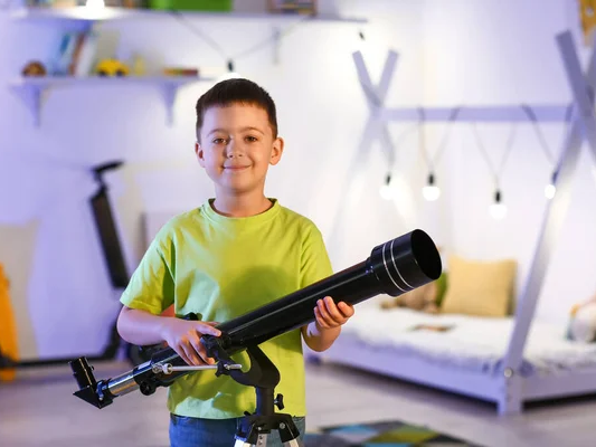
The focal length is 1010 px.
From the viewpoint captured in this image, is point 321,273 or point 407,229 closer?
point 321,273

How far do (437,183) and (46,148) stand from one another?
2365 millimetres

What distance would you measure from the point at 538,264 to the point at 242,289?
9.45 ft

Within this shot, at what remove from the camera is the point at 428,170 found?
629 cm

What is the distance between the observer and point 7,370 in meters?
5.34

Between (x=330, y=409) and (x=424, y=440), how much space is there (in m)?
0.68

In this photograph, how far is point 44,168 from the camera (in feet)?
18.0

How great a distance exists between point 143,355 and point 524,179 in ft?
13.7

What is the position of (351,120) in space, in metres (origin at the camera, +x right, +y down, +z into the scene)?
(0.32, -0.62, 6.08)

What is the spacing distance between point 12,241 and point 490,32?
9.50 feet

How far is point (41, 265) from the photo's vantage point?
5.52 metres

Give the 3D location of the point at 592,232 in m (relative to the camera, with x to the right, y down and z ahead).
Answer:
(1.45, 0.05, 5.01)

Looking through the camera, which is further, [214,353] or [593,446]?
[593,446]

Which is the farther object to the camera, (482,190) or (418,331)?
(482,190)

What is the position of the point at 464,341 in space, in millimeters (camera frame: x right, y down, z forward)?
(766, 543, 4666)

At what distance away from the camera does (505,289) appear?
5.52 m

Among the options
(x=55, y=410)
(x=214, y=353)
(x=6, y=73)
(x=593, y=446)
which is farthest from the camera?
(x=6, y=73)

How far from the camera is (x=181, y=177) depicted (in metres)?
5.77

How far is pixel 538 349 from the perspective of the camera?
4.47m

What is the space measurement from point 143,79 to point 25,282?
4.19ft

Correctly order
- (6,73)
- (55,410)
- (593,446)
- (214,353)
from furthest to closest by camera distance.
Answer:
(6,73)
(55,410)
(593,446)
(214,353)

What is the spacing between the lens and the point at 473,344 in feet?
15.0

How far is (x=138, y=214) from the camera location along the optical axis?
18.8 feet
